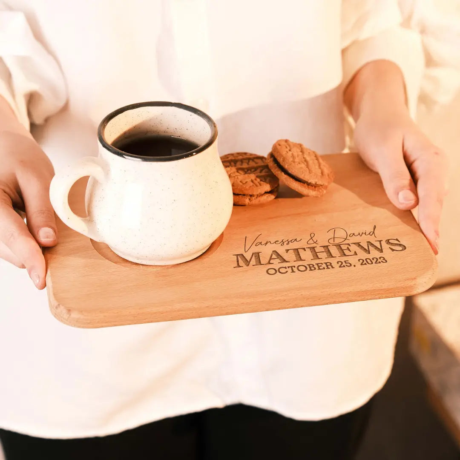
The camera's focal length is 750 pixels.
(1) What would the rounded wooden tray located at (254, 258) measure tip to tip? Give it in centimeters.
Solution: I'd say 26.5 cm.
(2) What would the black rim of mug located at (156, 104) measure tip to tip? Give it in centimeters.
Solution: I'd say 7.9 cm.
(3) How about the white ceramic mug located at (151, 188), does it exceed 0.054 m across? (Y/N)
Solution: Y
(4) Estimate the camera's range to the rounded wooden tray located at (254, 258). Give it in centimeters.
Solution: 53.7 cm or so.
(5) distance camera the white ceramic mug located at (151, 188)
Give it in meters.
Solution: 0.487 m from the camera.
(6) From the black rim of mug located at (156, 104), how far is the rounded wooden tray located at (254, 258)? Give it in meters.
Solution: Estimated: 0.129 m.
